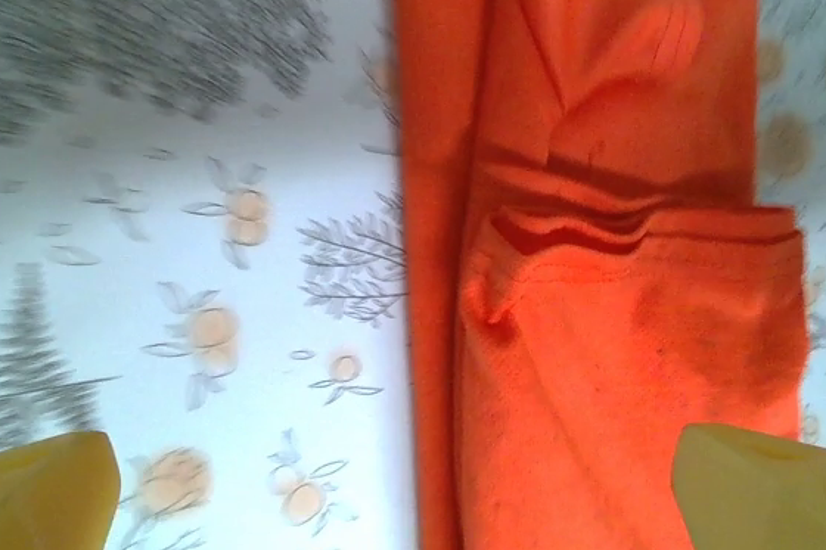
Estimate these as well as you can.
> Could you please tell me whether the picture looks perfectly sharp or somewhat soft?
Somewhat soft and blurry
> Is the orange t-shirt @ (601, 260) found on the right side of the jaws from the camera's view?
yes
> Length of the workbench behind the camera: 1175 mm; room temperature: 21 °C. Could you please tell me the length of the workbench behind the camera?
The workbench behind the camera is 1175 mm long.
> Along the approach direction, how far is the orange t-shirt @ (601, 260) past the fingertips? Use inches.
I'd say 3.5 in.
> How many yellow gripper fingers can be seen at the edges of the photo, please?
Two
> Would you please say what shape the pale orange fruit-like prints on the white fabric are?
Roughly round
